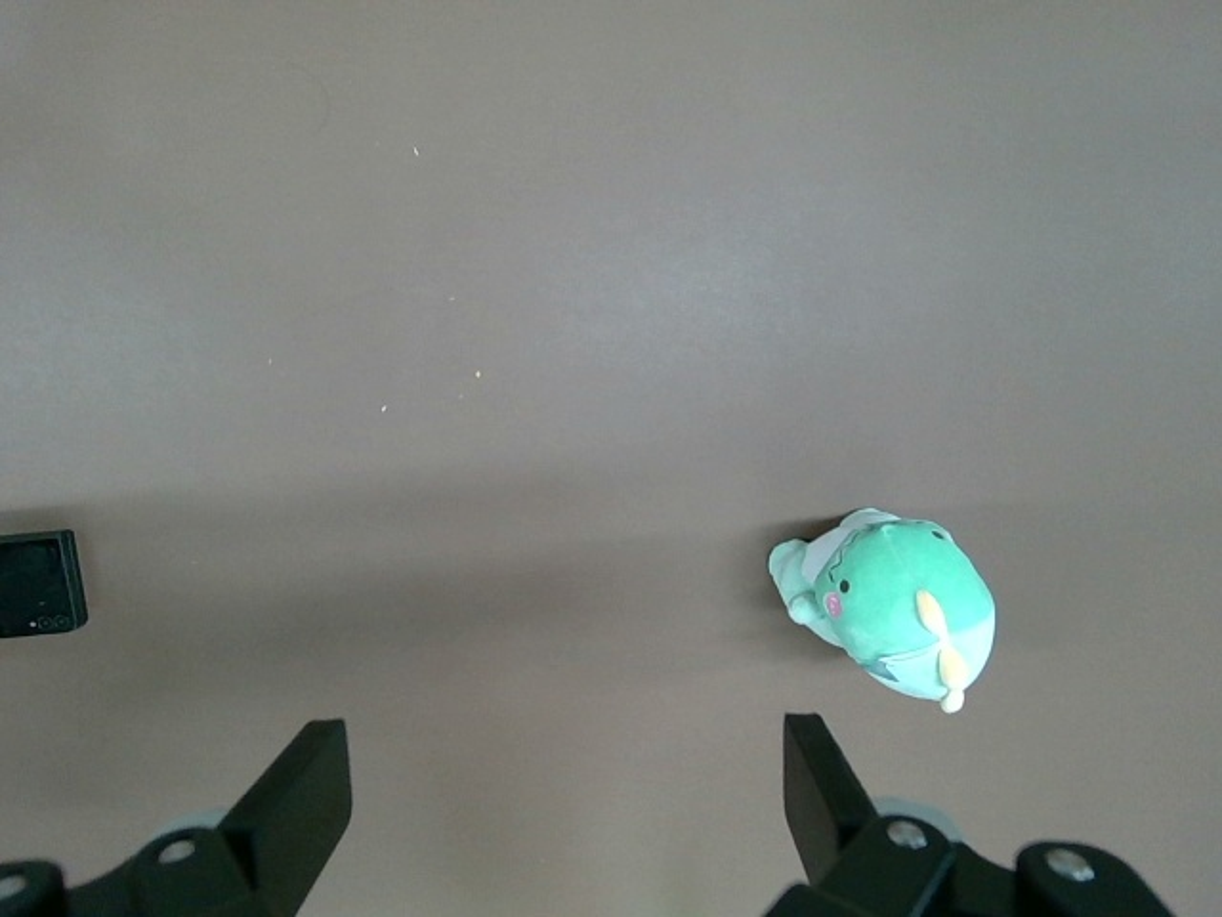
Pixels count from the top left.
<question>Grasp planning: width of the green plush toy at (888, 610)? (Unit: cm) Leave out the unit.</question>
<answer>9.8</answer>
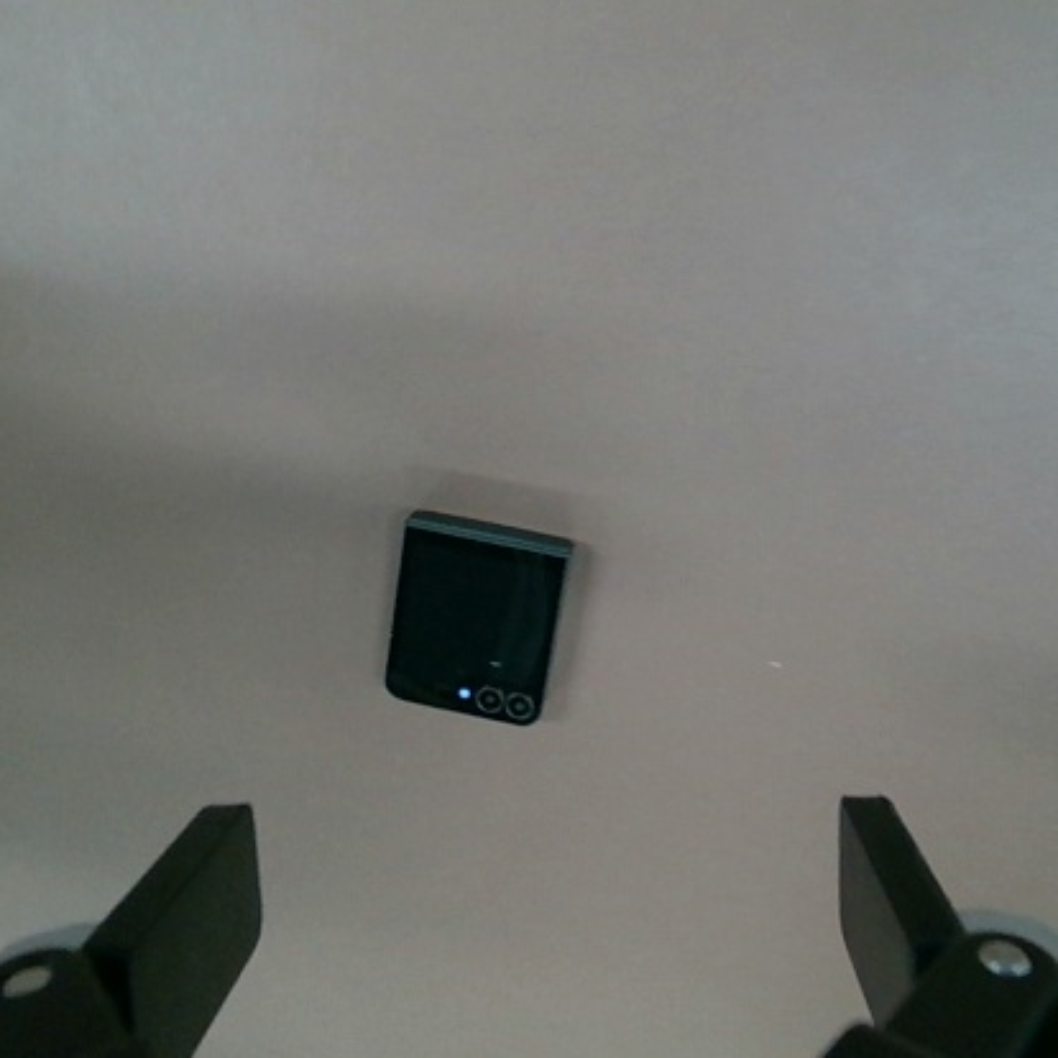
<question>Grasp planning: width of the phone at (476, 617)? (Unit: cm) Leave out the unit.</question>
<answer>7.0</answer>
